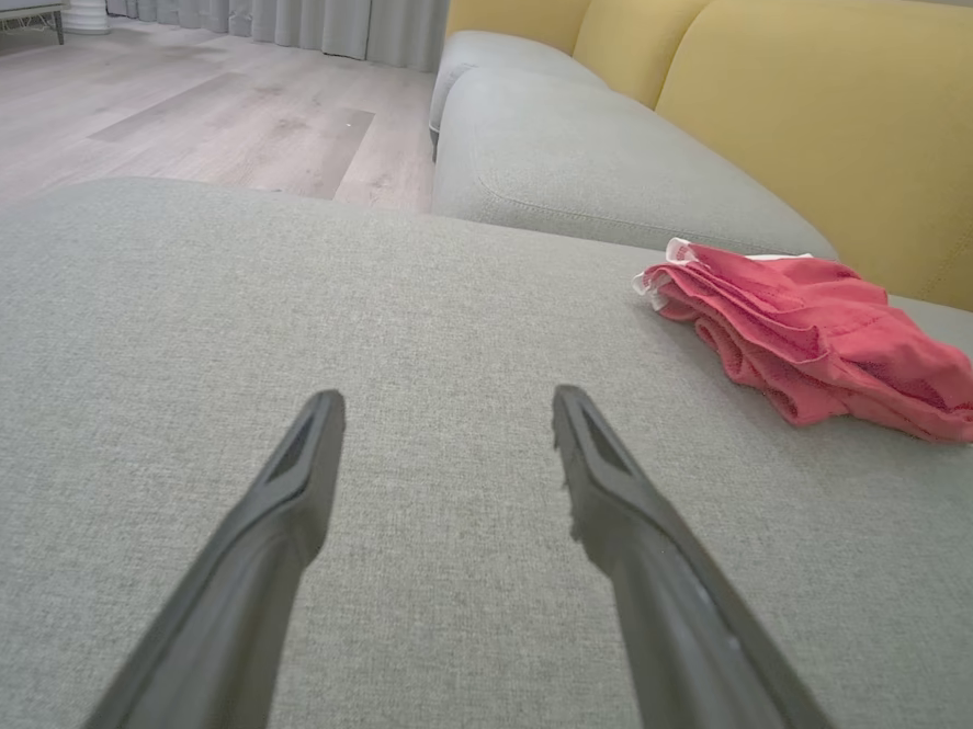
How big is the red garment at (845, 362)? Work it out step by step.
Real size ≈ 18.7 cm
Edges: (678, 239), (953, 441)
Apparent size = √((953 − 678)² + (441 − 239)²) = 341 px
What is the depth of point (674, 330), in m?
0.355
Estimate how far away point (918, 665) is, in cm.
20.2
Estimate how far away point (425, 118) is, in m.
2.427
